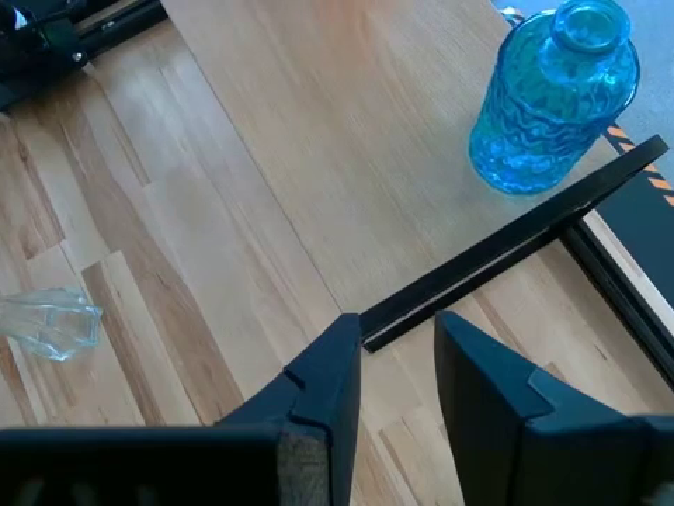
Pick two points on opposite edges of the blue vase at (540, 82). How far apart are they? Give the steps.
Physical size ≈ 6.0 cm
Endpoints: (502, 48), (598, 134)
Size in the image = sqrt((598 - 502)^2 + (134 - 48)^2) = 129 px
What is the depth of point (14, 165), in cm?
47.9
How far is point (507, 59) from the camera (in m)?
0.211
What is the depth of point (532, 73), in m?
0.198
